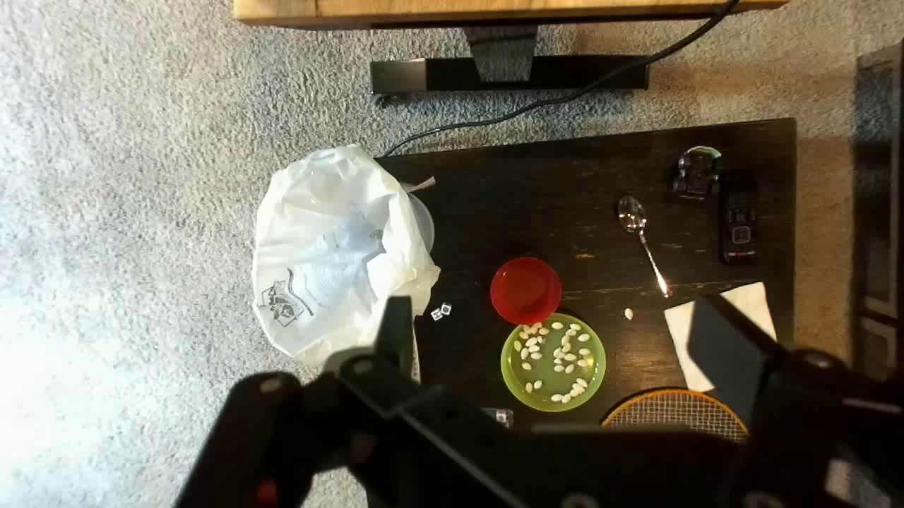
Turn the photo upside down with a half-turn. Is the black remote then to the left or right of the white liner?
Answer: left
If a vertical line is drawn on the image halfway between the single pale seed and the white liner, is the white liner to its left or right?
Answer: left
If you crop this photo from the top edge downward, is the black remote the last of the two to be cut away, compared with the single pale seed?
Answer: no
